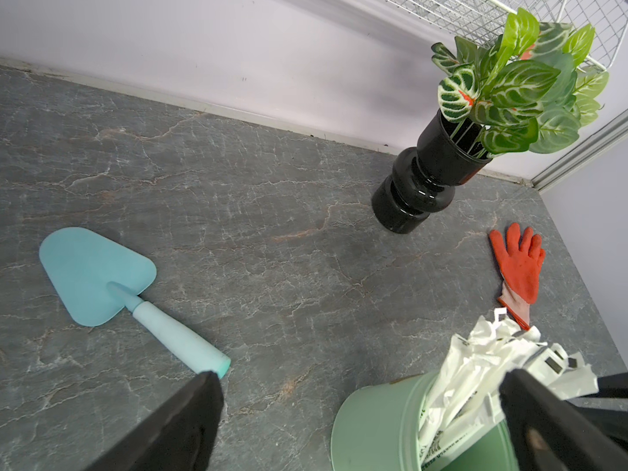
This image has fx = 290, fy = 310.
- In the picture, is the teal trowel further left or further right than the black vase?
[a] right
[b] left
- b
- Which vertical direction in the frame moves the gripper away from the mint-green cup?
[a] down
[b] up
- b
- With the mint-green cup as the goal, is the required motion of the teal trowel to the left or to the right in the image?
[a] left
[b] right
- b
